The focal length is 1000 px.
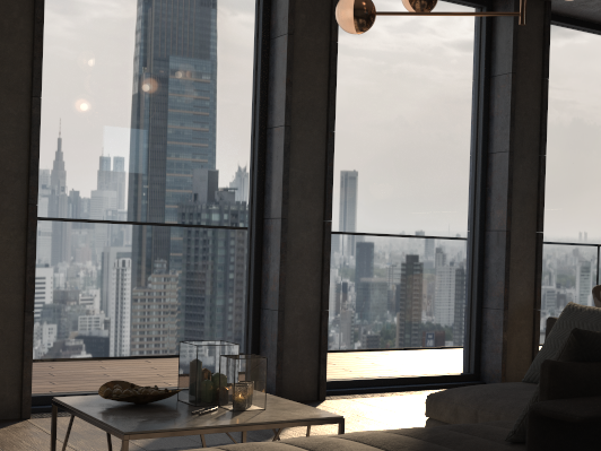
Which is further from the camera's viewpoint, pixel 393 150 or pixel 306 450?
pixel 393 150

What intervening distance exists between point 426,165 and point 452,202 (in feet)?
1.21

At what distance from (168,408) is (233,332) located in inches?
97.6

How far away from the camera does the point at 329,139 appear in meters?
6.71

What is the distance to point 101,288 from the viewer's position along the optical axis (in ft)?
20.6

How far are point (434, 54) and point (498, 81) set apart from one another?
1.83 ft

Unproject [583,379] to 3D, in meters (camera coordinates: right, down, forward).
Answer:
(0.86, 0.47, 2.95)

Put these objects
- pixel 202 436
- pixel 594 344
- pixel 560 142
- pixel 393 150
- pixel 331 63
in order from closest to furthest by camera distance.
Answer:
pixel 594 344 < pixel 202 436 < pixel 331 63 < pixel 393 150 < pixel 560 142

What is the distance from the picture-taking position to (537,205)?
25.0ft

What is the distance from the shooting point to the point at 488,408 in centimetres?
435

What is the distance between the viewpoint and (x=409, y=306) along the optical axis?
290 inches

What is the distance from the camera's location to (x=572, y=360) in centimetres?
305

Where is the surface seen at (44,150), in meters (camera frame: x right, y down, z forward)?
(-1.50, -0.44, 6.12)

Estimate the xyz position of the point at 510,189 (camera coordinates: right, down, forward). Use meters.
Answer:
(1.59, -0.28, 7.46)

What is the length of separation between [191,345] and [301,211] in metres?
2.42

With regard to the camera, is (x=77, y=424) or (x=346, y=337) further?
(x=346, y=337)

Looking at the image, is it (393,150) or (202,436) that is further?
(393,150)

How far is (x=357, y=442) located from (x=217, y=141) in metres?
3.71

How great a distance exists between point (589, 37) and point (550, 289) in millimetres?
2159

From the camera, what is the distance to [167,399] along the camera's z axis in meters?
4.46

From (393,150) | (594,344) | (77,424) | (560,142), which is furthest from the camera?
(560,142)

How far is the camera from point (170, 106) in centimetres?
649

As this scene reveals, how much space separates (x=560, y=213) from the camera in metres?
8.12
